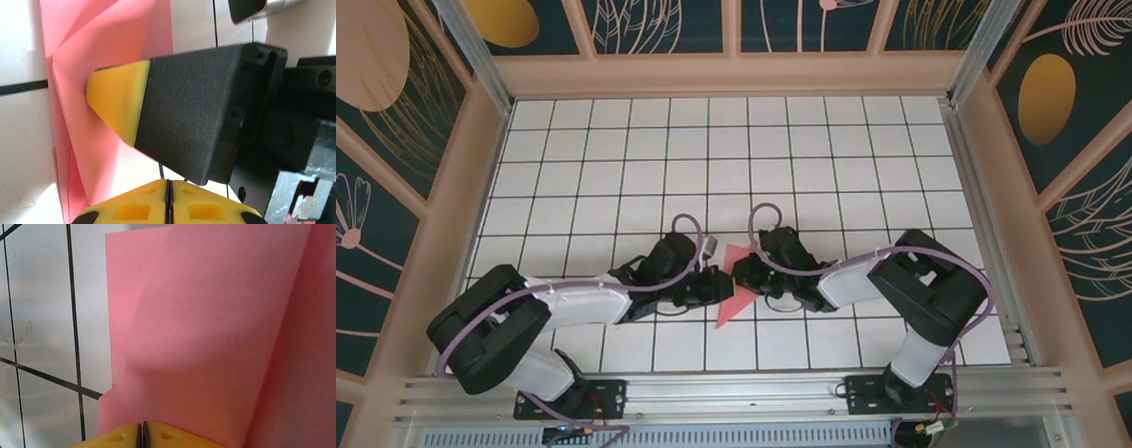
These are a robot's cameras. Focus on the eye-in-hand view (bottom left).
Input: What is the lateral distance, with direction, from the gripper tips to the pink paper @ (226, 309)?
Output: right: 2.1 cm
